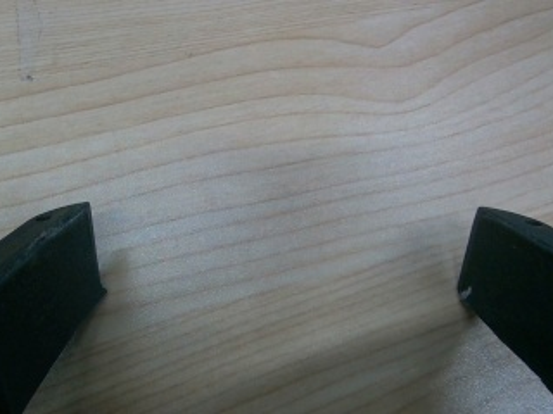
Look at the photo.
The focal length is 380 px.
Q: how far is the point at (94,245) from the point at (206,87) in real life
A: about 3 in
Q: how far is the point at (170,278) from the point at (241,144) in real life
A: about 2 in
Q: how far is the point at (130,116) from the point at (381,378) in real life
A: about 4 in
Q: When you look at this photo, can you tell me which of the two, the point at (130,116) or the point at (170,278), is positioned farther away from the camera that took it?
A: the point at (130,116)
Q: Need depth of the point at (94,245) from the camera.
A: about 3 in
Q: Depth-wise, the point at (206,87) or the point at (381,378): which comes first?
A: the point at (381,378)
